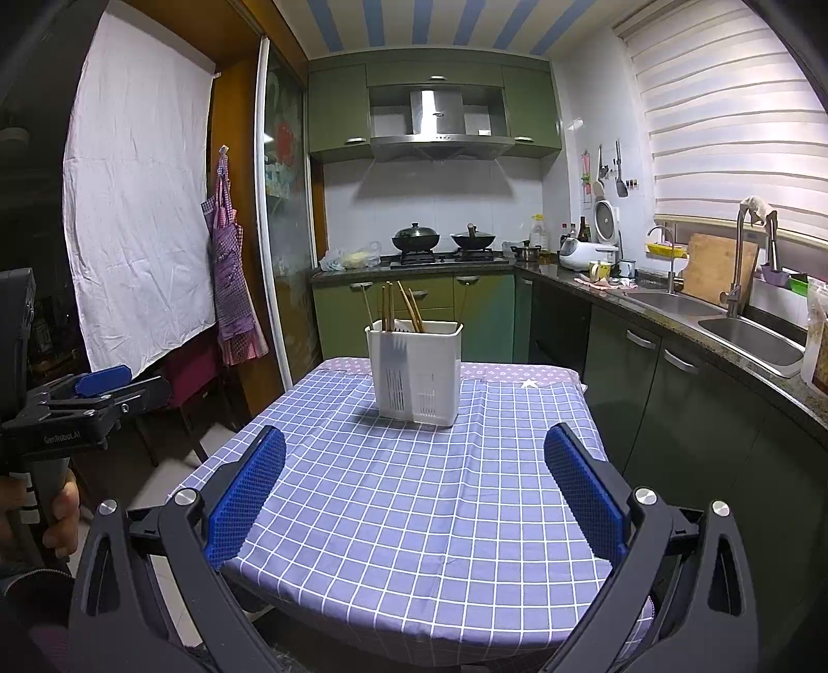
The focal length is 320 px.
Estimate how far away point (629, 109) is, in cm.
107.2
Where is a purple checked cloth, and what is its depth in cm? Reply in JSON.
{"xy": [424, 545], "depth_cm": 29.0}
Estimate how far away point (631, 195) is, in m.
1.304
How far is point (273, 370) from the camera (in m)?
1.516
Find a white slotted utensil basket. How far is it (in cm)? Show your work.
Position in the image: (415, 370)
Edges: (371, 371), (459, 373)
Apparent span = √((459 - 371)² + (373 - 371)²) = 88 px
Actual span ≈ 14.1 cm
Depth = focal length × actual span / apparent span = 320 × 14.1 / 88 = 51.3 cm
